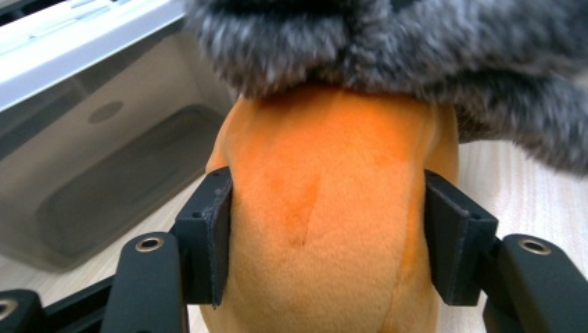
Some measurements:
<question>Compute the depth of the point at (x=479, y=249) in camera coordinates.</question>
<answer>approx. 64 mm</answer>
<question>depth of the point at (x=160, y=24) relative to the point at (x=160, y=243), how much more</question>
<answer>approx. 115 mm</answer>
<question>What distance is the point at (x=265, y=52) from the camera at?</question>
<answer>approx. 74 mm</answer>
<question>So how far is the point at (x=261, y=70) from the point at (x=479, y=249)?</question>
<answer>approx. 65 mm</answer>
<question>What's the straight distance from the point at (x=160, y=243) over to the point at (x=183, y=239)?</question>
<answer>approx. 6 mm</answer>
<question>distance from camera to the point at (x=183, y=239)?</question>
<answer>approx. 65 mm</answer>
